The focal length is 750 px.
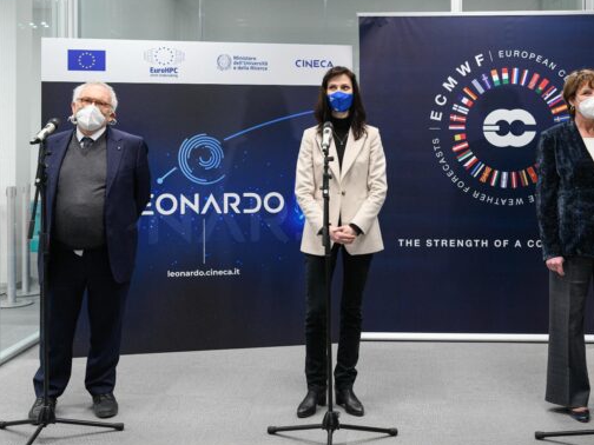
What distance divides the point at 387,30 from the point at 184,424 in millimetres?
2882

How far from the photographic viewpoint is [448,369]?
4414 mm

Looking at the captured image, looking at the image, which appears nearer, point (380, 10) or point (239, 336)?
point (239, 336)

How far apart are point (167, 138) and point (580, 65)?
2.71 m

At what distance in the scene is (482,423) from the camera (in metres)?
3.50

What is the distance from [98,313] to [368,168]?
1470mm

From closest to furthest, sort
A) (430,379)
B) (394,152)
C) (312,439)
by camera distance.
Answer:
1. (312,439)
2. (430,379)
3. (394,152)

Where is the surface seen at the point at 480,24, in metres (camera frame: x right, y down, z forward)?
(1.21, -1.31, 4.90)

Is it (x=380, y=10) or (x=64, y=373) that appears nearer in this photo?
(x=64, y=373)

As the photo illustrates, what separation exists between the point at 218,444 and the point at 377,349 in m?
1.87

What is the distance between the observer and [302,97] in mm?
4686

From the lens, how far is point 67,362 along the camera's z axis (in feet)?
11.9

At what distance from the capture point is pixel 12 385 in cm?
416

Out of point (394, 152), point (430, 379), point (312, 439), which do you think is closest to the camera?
point (312, 439)

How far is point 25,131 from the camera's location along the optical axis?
5.17 meters

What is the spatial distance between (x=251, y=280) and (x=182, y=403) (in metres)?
1.12

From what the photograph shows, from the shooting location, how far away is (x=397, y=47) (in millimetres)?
4954

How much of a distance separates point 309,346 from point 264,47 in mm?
1963

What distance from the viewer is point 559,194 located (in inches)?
137

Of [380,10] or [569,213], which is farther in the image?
[380,10]

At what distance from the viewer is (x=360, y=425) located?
3387 millimetres

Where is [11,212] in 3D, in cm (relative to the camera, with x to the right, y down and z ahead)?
(-189, -7, 500)

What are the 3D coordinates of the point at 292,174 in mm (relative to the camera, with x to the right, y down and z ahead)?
(-26, -301, 4710)
